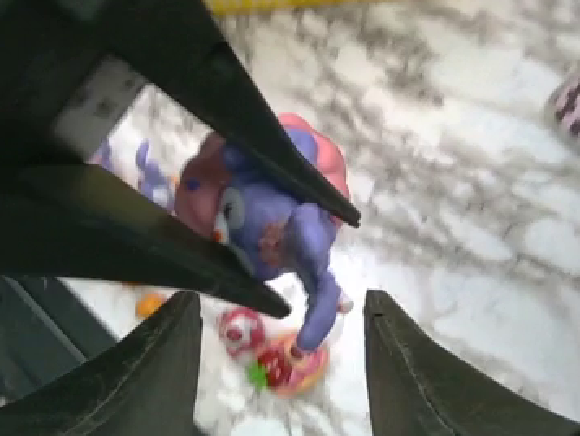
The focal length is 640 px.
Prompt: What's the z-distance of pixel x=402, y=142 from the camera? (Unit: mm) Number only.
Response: 624

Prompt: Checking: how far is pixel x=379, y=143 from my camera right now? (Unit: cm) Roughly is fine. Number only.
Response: 63

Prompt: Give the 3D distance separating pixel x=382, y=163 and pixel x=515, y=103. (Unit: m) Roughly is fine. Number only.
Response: 0.15

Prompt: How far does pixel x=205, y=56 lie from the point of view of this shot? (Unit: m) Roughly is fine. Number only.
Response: 0.14

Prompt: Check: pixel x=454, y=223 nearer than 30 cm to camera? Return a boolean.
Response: False

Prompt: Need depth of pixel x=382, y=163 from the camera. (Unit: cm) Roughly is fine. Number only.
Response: 62

